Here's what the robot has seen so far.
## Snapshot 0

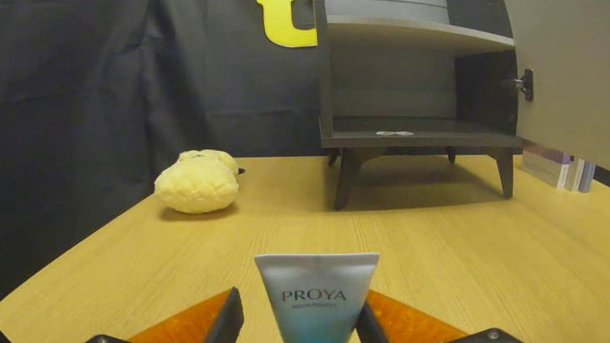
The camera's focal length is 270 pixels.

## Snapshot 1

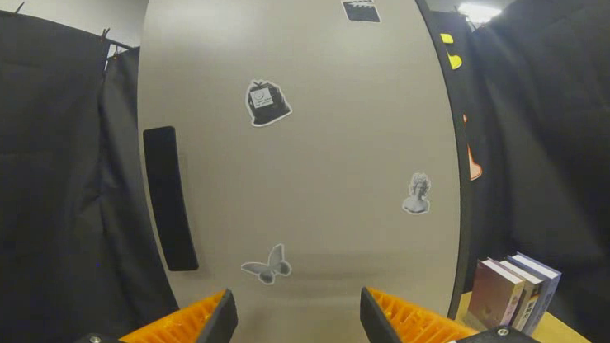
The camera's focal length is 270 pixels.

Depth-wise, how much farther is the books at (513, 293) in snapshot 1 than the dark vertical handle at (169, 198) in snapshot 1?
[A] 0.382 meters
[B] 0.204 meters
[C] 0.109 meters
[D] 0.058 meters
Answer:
C
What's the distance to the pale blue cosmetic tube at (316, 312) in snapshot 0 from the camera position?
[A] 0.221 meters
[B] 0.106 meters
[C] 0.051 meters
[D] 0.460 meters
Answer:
B
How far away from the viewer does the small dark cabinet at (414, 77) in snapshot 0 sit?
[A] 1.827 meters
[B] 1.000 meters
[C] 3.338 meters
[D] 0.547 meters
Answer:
D
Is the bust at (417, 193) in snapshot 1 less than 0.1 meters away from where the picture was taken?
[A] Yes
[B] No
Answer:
B
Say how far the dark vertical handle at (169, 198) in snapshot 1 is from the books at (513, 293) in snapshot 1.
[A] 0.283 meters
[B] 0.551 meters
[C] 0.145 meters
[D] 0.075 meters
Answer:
B
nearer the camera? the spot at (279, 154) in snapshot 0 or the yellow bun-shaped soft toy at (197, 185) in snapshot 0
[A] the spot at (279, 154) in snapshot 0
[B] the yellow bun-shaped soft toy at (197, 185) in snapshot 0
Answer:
B
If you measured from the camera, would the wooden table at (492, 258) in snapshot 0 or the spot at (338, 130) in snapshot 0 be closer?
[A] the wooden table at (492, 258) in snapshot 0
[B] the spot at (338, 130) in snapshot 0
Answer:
A
